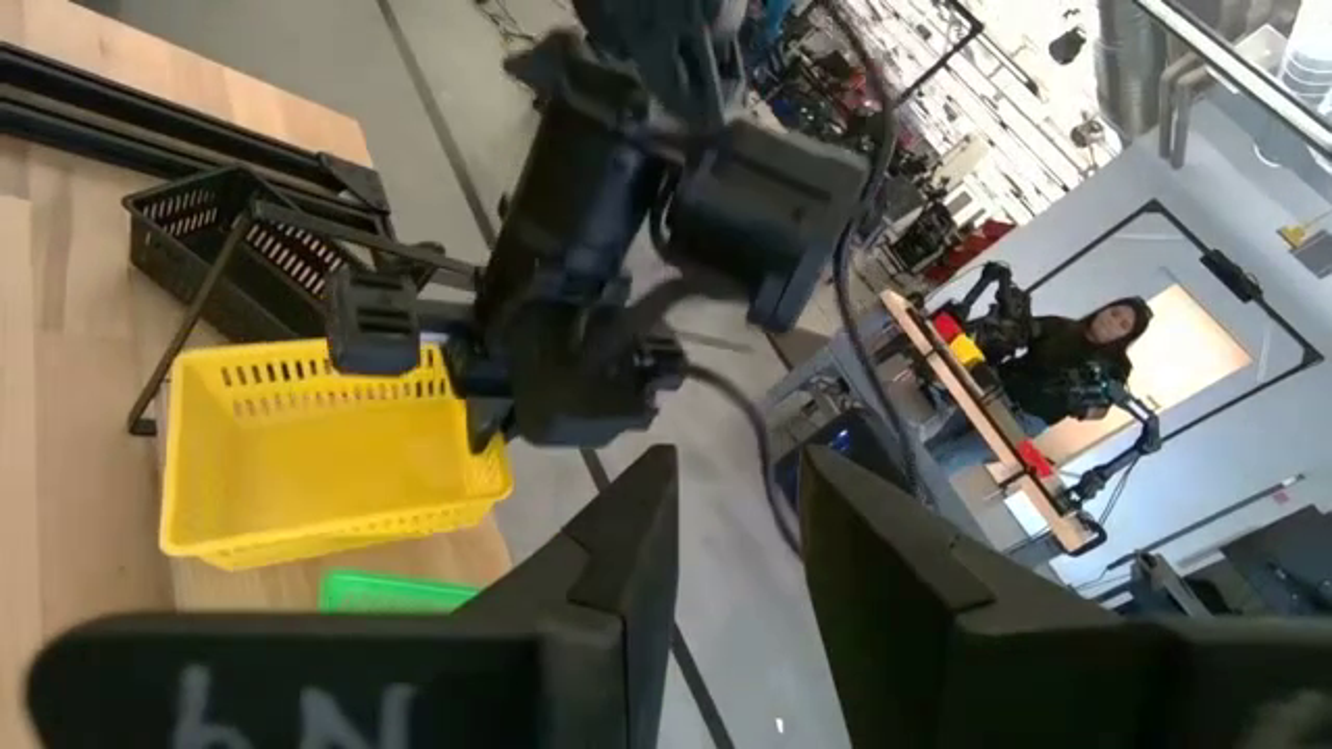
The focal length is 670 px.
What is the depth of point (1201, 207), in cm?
337.5
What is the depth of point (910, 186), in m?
4.302
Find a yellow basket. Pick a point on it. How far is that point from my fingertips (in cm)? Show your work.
Where the fingertips would meet: at (726, 487), depth ≈ 10.9 cm
Yellow basket: at (321, 460), depth ≈ 41.1 cm
Ahead = object depth − fingertip depth = 41.1 − 10.9 = 30.2 cm
Right of the fingertips ≈ -22.0 cm
Down from the fingertips ≈ 3.5 cm
Total distance = √(ahead² + right² + down²) = √(30.2² + (-22.0)² + 3.5²) = 37.5 cm
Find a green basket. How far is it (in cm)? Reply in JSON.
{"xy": [354, 591], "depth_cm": 36.0}
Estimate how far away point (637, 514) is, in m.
0.079
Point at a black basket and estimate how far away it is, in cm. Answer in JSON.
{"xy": [275, 263], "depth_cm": 52.6}
